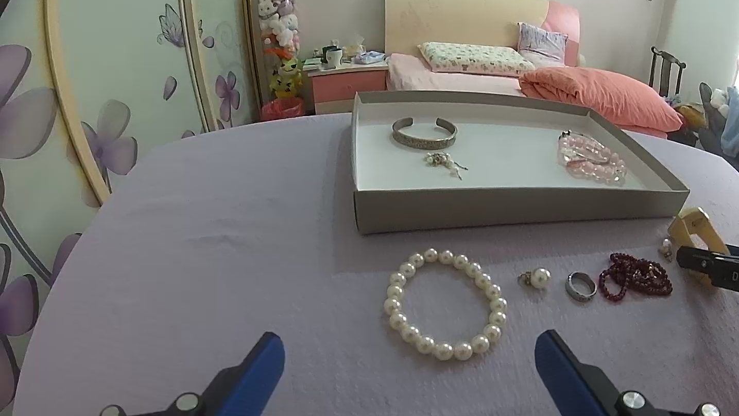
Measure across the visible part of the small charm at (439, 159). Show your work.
Actual span ≈ 3.3 cm
Edge pixels: (427, 154), (460, 169)
Span in the image = √((460 - 427)² + (169 - 154)²) = 36 px
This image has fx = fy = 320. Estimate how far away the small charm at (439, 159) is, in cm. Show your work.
Distance = focal length × actual span / span in the image = 320 × 3.3 / 36 = 29.3 cm
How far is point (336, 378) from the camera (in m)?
0.141
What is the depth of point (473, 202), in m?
0.201
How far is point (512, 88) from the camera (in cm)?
144.0
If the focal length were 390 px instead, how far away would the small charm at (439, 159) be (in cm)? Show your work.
Distance = focal length × actual span / span in the image = 390 × 3.3 / 36 = 35.8 cm
